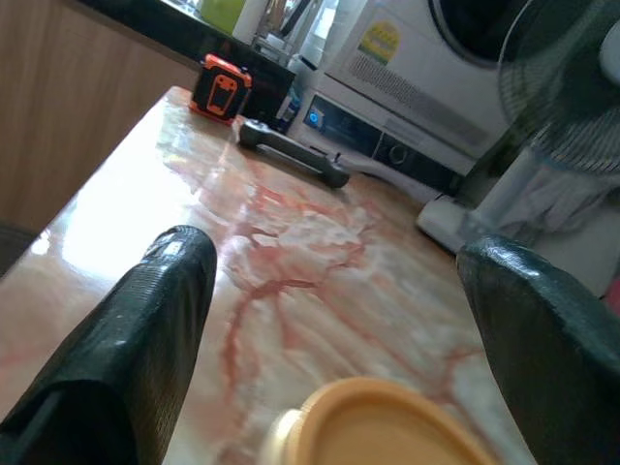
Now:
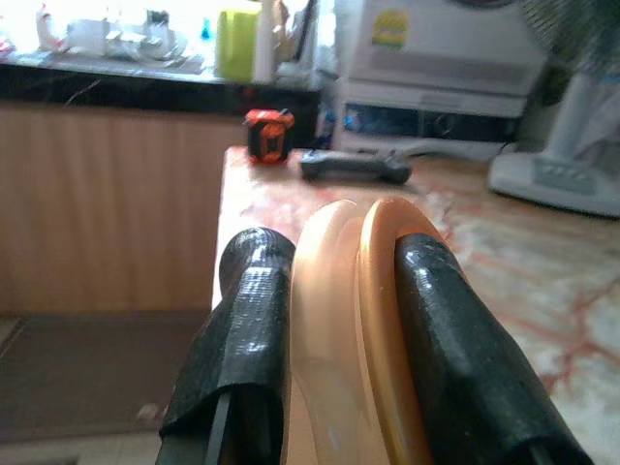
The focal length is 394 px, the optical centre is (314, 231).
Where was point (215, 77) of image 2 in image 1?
[195, 16]
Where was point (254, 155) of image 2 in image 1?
[196, 101]
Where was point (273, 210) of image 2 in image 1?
[188, 157]
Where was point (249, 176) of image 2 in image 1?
[179, 119]
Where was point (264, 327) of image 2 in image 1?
on the gripper
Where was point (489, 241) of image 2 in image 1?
[395, 269]
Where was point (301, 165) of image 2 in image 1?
[241, 128]
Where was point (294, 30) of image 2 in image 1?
[291, 5]
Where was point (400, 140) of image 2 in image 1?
[353, 153]
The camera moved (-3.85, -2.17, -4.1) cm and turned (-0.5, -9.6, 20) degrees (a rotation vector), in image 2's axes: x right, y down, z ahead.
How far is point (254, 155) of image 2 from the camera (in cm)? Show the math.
In image 1: (196, 101)
Lens distortion: small
With the camera's turn undone = (196, 101) rotated by (0.5, 9.6, -20) degrees = (228, 138)
Parallax in x = 228 - 254 = -26 px
Pixels from centre = 228 - 314 = -86 px
Depth = (focal length * move right - pixels from centre * move ahead) / parallax = (394 * (-3.85) - (-86) * (-4.1)) / (-26) = (-1516.9 - 352.6) / (-26) = -1869.5 / (-26) = 71.9 cm
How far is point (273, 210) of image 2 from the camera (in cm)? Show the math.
In image 1: (188, 157)
Lens distortion: small
With the camera's turn undone = (188, 157) rotated by (0.5, 9.6, -20) degrees = (239, 191)
Parallax in x = 239 - 273 = -34 px
Pixels from centre = 239 - 314 = -75 px
Depth = (focal length * move right - pixels from centre * move ahead) / parallax = (394 * (-3.85) - (-75) * (-4.1)) / (-34) = (-1516.9 - 307.5) / (-34) = -1824.4 / (-34) = 53.7 cm
